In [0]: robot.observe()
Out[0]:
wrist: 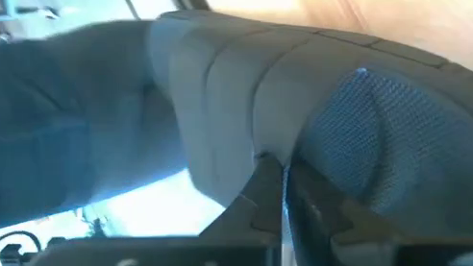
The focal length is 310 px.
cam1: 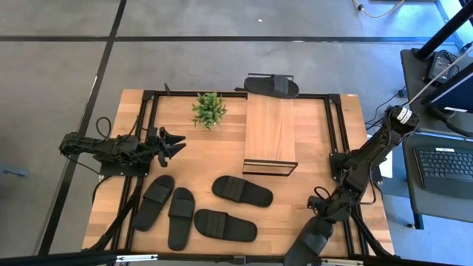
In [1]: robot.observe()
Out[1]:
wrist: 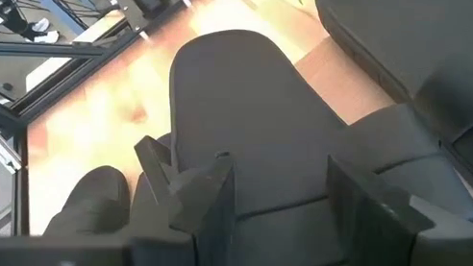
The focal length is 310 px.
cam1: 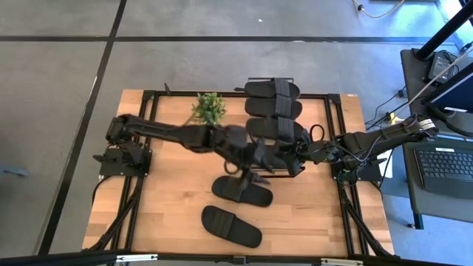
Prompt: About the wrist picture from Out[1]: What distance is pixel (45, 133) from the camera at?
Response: about 59.9 cm

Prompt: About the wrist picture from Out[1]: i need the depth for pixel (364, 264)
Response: about 8.1 cm

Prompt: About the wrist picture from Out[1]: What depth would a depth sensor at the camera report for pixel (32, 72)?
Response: about 72.0 cm

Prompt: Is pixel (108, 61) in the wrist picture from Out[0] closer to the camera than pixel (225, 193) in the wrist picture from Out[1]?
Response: no

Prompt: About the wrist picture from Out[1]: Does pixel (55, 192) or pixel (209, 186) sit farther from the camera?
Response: pixel (55, 192)

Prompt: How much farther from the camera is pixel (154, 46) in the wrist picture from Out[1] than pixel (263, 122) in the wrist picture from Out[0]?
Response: 46.0 cm

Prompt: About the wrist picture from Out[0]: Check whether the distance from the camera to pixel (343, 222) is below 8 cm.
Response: yes

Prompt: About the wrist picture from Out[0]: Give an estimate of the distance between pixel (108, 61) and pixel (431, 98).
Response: about 52.6 cm

